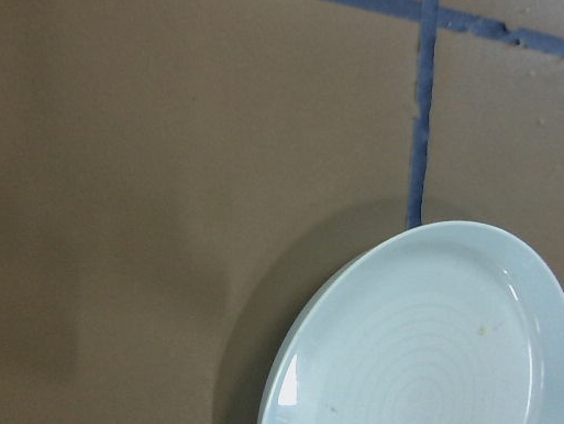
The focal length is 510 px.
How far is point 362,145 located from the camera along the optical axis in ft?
0.743

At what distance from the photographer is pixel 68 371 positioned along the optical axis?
0.599 feet

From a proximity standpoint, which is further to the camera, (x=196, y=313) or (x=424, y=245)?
(x=424, y=245)

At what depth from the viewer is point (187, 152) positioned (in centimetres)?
19.4

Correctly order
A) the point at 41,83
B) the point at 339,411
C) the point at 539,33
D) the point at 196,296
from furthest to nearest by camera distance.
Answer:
the point at 539,33
the point at 339,411
the point at 196,296
the point at 41,83

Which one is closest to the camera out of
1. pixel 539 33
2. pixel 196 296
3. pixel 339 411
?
pixel 196 296

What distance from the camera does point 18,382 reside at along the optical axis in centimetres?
17.5

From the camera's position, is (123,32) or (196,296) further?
(196,296)

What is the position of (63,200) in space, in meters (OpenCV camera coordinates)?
(-0.076, -0.004, 0.177)

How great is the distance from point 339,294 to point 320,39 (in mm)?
107

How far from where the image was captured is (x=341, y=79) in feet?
0.719

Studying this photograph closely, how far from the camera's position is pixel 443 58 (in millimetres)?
242

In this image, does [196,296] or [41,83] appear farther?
[196,296]

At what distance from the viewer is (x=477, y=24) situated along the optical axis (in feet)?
0.816

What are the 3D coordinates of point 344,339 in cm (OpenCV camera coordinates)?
(2.7, 5.6, 22.5)

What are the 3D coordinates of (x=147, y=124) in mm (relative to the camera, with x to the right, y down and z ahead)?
(-49, -32, 187)

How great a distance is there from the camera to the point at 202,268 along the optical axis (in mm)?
200

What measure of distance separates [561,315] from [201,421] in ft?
0.624

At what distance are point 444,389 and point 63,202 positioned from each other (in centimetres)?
19.6

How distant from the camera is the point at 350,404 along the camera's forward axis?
0.753 feet

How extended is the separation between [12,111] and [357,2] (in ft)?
0.473

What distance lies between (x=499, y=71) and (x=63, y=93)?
8.07 inches

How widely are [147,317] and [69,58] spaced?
97 mm
